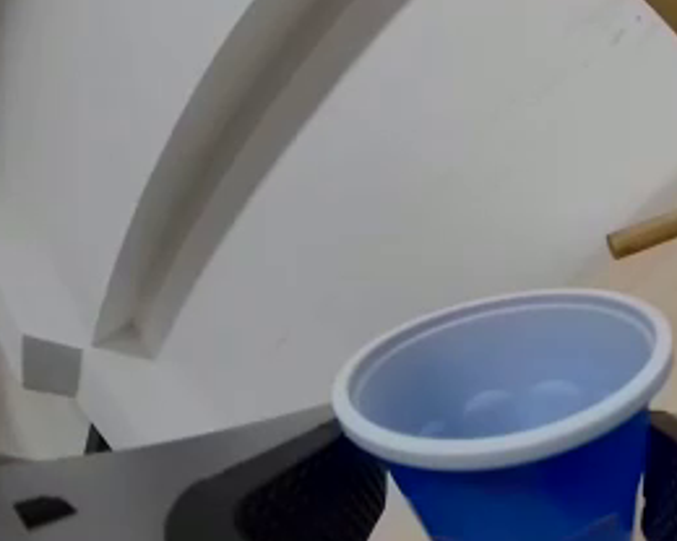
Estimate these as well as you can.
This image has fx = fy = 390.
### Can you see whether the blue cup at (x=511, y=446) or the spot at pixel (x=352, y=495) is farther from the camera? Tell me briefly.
It's the spot at pixel (x=352, y=495).

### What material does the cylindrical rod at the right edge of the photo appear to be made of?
The rod appears to be made of wood.

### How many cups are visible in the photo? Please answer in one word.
One

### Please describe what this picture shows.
The picture shows a blue cup with a white rim held between dark gripper fingers, with a pale surface and part of a wooden rod behind it.

